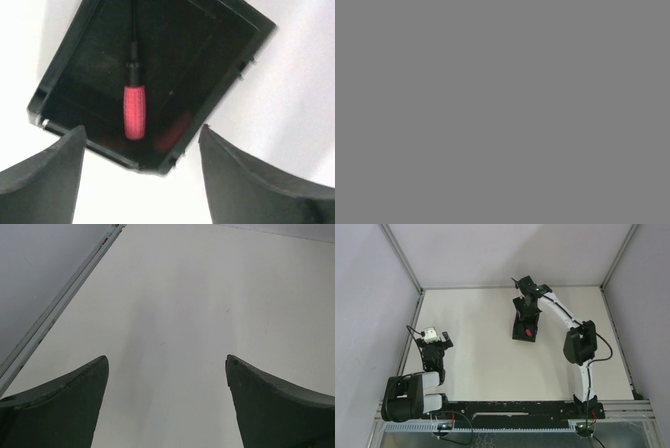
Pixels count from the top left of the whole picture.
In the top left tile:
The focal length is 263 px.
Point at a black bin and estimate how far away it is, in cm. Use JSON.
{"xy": [62, 60], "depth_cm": 18.8}
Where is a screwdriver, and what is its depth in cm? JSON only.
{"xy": [134, 111], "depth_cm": 25.1}
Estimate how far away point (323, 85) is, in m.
0.28
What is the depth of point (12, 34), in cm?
24.0
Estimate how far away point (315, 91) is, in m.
0.28
